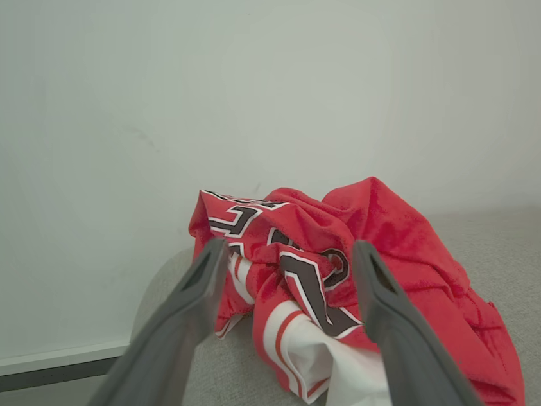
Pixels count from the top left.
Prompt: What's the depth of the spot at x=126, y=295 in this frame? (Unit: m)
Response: 0.528

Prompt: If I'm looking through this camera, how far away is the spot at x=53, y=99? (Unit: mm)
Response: 400

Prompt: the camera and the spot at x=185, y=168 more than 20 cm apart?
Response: Yes

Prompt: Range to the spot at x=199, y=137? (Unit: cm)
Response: 46.4

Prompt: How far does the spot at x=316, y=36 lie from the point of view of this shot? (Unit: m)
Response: 0.454

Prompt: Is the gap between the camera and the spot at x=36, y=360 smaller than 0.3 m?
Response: No

